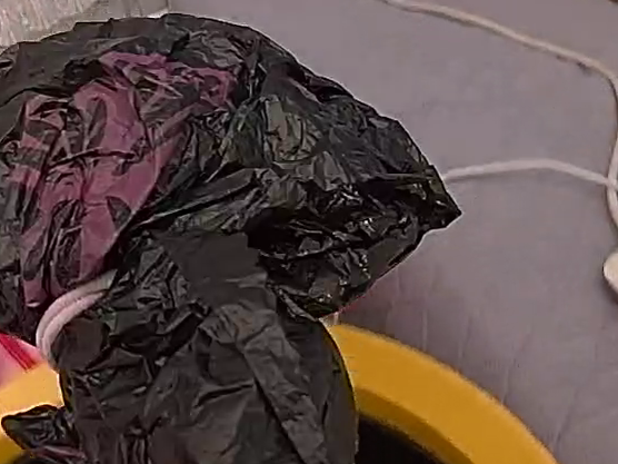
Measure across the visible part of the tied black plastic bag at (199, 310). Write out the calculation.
Physical span ≈ 8.9 cm
Edge pixels: (33, 451), (408, 135)
Span in pixels = sqrt((408 - 33)^2 + (451 - 135)^2) = 490 px
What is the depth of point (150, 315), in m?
0.095
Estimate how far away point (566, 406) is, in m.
0.304
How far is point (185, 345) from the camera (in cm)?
9.0
